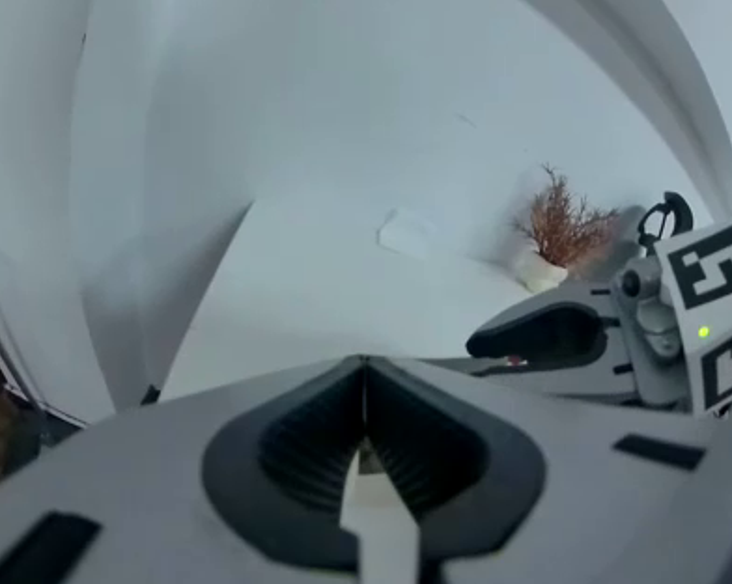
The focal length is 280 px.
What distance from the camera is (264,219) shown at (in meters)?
0.444

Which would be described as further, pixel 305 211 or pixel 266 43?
pixel 305 211

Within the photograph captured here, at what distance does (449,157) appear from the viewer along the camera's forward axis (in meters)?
0.506

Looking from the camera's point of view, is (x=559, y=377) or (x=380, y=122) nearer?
(x=559, y=377)

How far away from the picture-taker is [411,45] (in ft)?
1.187

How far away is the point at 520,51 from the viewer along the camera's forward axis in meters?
0.383

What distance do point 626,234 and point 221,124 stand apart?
1243 mm

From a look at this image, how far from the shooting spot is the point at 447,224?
60.1cm

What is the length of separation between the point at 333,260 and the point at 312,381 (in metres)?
0.343

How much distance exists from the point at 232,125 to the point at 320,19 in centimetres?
23.8

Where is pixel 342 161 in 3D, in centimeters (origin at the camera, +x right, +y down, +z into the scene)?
(-4.4, -23.8, 47.6)

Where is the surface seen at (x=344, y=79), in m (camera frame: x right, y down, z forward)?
(-0.038, -0.355, 0.385)

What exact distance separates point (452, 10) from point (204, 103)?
479 millimetres

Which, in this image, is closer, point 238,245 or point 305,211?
point 238,245

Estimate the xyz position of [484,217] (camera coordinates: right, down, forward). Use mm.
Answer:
(278, -165, 609)

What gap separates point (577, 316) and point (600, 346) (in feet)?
0.098

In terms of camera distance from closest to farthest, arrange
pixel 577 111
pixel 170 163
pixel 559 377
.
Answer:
pixel 559 377, pixel 170 163, pixel 577 111

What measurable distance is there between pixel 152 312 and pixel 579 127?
1144 mm

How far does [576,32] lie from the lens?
1.177 feet

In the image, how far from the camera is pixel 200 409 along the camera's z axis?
0.072 m

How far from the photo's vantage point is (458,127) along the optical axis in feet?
1.539

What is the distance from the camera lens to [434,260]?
22.81 inches

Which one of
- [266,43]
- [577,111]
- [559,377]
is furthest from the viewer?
[577,111]
